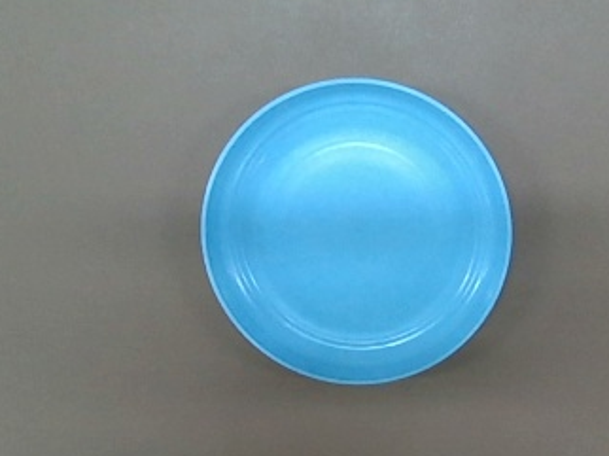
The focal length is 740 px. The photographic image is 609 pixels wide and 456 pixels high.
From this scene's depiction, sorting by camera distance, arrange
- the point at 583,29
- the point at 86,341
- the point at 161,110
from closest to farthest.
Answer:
the point at 583,29
the point at 161,110
the point at 86,341

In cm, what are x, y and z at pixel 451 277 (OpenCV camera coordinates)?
(9.8, 3.3, 48.4)

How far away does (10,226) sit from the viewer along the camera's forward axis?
1.704 ft

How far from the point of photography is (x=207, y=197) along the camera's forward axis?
1.558ft

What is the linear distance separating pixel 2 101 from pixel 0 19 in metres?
0.049

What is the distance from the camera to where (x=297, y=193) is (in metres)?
0.489

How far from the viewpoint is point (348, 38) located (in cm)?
47.4

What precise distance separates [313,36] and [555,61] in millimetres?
152

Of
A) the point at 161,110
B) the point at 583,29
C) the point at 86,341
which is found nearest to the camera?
the point at 583,29

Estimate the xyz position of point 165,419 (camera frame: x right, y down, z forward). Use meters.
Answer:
(-0.100, 0.139, 0.533)

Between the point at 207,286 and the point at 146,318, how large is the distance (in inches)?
1.96

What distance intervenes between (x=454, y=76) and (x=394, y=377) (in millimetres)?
199

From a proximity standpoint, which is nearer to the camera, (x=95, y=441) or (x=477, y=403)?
(x=477, y=403)

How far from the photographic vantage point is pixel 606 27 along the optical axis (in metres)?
0.455

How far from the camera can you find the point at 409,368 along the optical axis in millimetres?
485

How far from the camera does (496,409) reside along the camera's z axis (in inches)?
19.86

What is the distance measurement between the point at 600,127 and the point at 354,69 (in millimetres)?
162

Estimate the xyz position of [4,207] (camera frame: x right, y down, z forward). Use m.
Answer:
(-0.198, -0.012, 0.517)

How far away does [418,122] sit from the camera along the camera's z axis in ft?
1.528

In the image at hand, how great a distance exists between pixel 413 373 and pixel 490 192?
0.429 feet

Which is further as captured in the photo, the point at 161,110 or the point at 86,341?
the point at 86,341

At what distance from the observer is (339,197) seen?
0.487 meters
